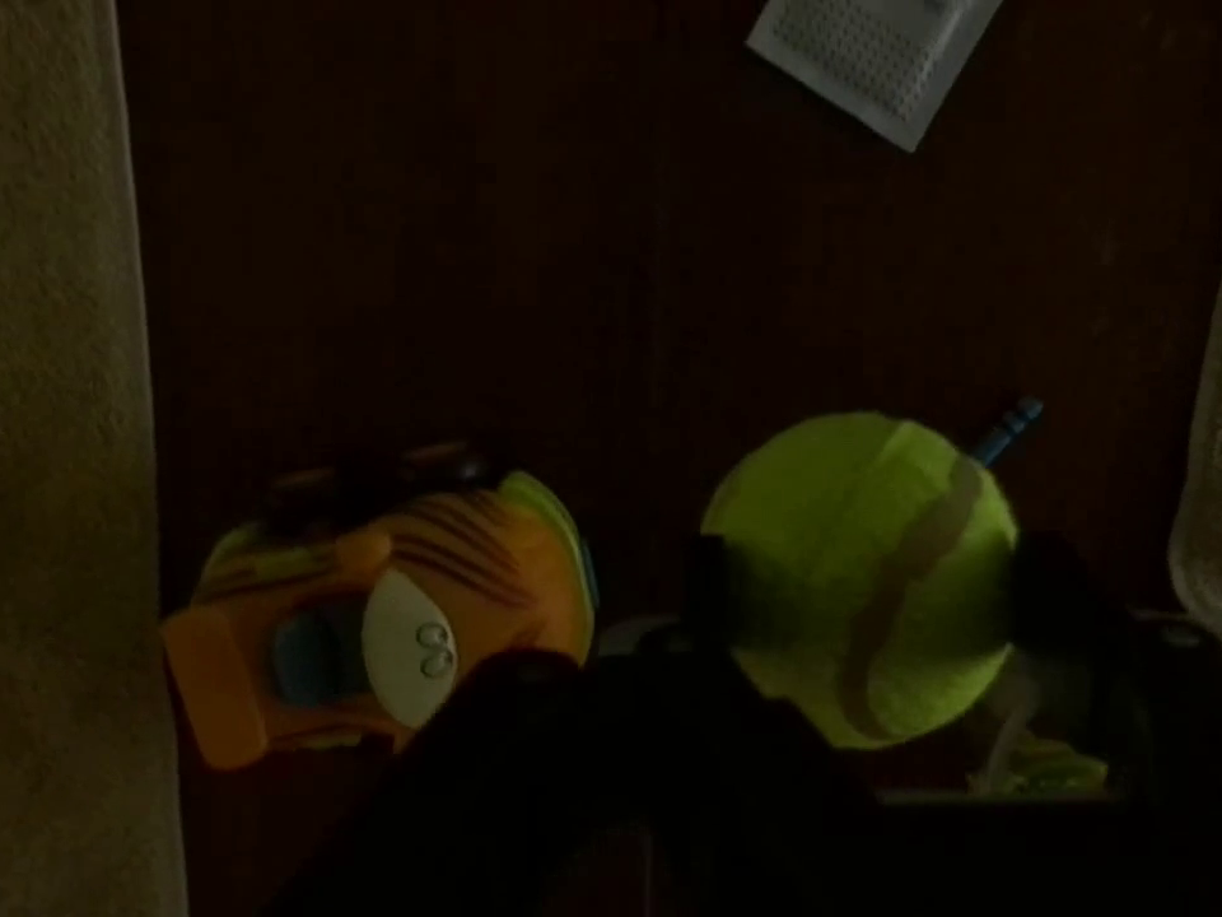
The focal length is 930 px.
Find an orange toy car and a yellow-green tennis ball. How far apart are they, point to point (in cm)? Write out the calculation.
Orange toy car: pixel (395, 611), depth ≈ 26.6 cm
Yellow-green tennis ball: pixel (828, 502), depth ≈ 16.4 cm
Offset across the image ≈ 11.6 cm
Depth offset = 26.6 - 16.4 = 10.2 cm
Straight-line distance = √(offset across the image² + depth offset²) = √(11.6² + 10.2²) = 15.4 cm
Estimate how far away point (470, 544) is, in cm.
27.2
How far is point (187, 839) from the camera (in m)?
0.342
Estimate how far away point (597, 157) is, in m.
0.303
